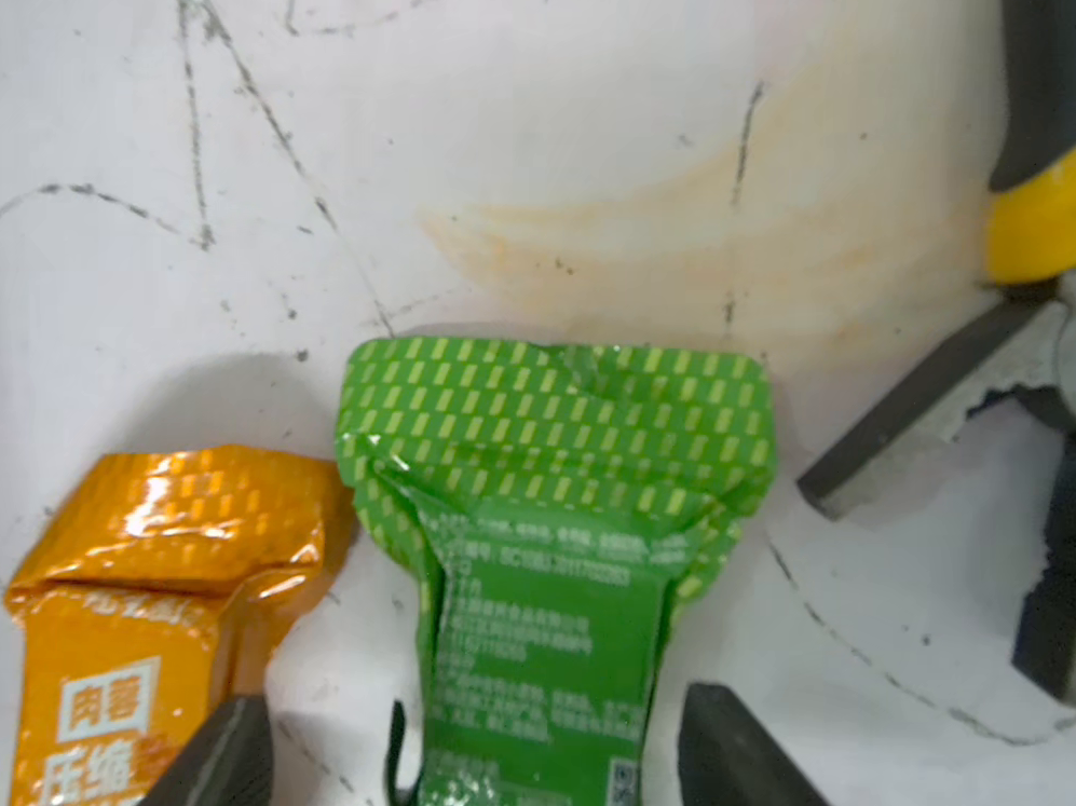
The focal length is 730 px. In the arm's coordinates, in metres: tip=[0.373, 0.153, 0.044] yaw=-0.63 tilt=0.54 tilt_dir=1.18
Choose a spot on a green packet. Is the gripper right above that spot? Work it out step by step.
Green packet: pixel (560, 477)
Going straight down, the gripper lands at: (481, 696)
Gap right in the image ≈ 0.011 m
Gap up in the image ≈ 0.029 m
Image right, in the arm's axes = (cos(yaw), sin(yaw)) = (cos(-0.63), sin(-0.63)) = (0.808, -0.589)
Image up, in the arm's axes = (-sin(yaw), cos(yaw)) = (0.589, 0.808)
Move = gap right × image right + gap up × image up = 0.011 × (0.808, -0.589) + 0.029 × (0.589, 0.808) = (0.026, 0.017) m
Goal = tip + move = (0.373, 0.153) + (0.026, 0.017) = (0.399, 0.170) m
Length of the move = √(0.026² + 0.017²) = 0.031 m
Lined up (within 0.02 m)? 0.031 ≥ 0.02, so no
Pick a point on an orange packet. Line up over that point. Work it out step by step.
Orange packet: pixel (158, 593)
Going straight down, the gripper lands at: (481, 696)
Gap right in the image ≈ -0.055 m
Gap up in the image ≈ 0.009 m
Image right, in the arm's axes = (cos(yaw), sin(yaw)) = (cos(-0.63), sin(-0.63)) = (0.808, -0.589)
Image up, in the arm's axes = (-sin(yaw), cos(yaw)) = (0.589, 0.808)
Move = gap right × image right + gap up × image up = -0.055 × (0.808, -0.589) + 0.009 × (0.589, 0.808) = (-0.039, 0.040) m
Goal = tip + move = (0.373, 0.153) + (-0.039, 0.040) = (0.334, 0.193) m
Length of the move = √((-0.039)² + 0.040²) = 0.056 m
Already lined up (within 0.02 m)? 0.056 ≥ 0.02, so no
